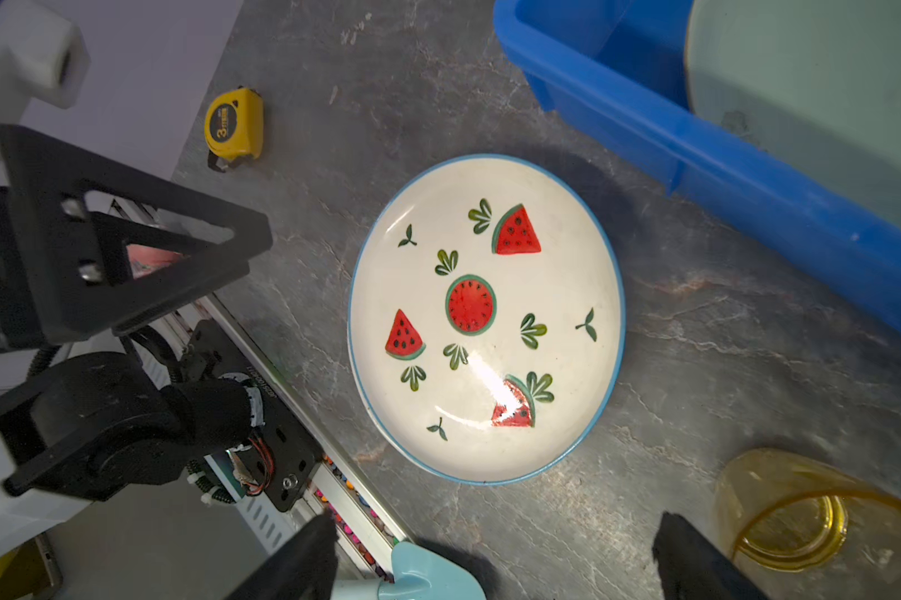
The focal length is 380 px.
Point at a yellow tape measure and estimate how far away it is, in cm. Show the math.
Pixel: (235, 112)
Edge pixels: (204, 129), (262, 129)
Span in the image = 262 - 204 = 58 px
Actual span: about 5.6 cm
Depth = focal length * actual span / span in the image = 380 * 5.6 / 58 = 36.7 cm
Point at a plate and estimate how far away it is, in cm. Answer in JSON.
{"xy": [488, 296], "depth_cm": 26.9}
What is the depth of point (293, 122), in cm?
36.0
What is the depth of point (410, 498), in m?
0.310
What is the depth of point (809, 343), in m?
0.214
